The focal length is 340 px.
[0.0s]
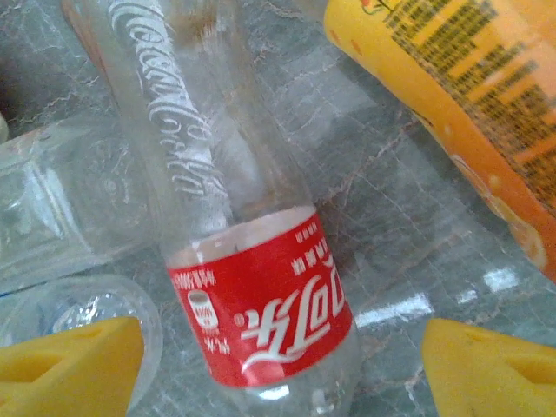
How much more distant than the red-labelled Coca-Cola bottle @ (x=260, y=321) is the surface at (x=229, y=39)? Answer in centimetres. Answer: About 4.4 centimetres.
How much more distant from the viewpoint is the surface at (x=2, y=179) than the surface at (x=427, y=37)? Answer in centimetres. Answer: About 3.5 centimetres.
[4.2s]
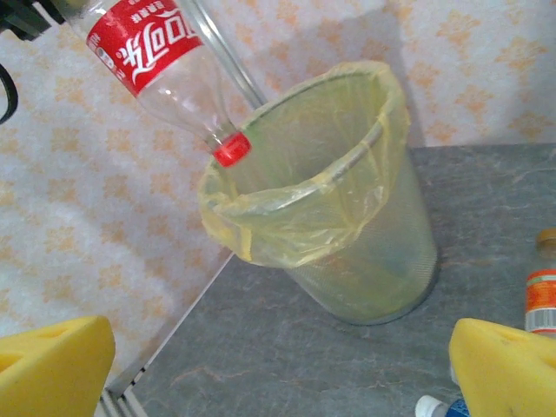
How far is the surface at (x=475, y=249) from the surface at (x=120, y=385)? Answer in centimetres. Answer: About 75.0 centimetres.
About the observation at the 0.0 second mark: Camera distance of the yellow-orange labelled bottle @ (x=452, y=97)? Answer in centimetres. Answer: About 9.1 centimetres.
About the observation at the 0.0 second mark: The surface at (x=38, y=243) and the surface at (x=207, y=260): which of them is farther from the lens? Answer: The surface at (x=38, y=243).
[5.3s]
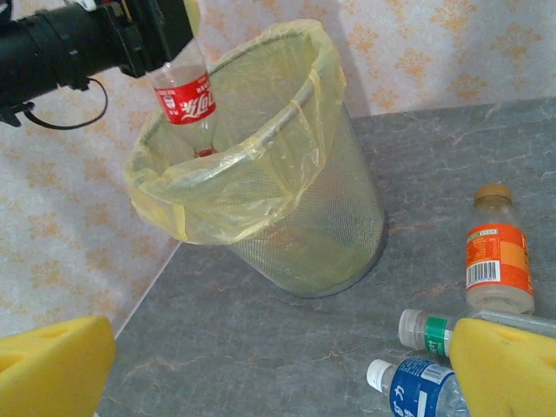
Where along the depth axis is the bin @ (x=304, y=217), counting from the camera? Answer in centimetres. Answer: About 35.9 centimetres.
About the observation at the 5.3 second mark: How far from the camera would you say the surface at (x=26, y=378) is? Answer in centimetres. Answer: About 6.3 centimetres.
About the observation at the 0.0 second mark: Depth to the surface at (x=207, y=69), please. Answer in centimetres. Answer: About 12.4 centimetres.
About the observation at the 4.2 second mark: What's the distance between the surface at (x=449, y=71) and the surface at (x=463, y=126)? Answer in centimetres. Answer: About 11.4 centimetres.
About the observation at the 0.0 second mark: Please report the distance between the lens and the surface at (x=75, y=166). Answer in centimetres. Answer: About 12.6 centimetres.
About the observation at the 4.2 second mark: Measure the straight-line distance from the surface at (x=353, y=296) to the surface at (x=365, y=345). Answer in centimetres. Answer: About 9.0 centimetres.
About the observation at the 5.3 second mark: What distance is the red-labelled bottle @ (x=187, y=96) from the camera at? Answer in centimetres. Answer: About 36.0 centimetres.
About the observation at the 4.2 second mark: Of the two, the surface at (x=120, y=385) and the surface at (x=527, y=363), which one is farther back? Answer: The surface at (x=120, y=385).
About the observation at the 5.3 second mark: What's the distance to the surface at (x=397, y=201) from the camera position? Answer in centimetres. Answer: About 52.3 centimetres.
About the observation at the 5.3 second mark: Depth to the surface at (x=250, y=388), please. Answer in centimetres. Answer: About 45.4 centimetres.
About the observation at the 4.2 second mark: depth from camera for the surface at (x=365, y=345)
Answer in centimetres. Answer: About 47.4 centimetres.
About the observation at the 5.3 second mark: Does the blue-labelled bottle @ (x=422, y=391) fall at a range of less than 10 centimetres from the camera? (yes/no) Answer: No.
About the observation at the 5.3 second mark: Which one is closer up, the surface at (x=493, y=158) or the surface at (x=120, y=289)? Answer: The surface at (x=493, y=158).
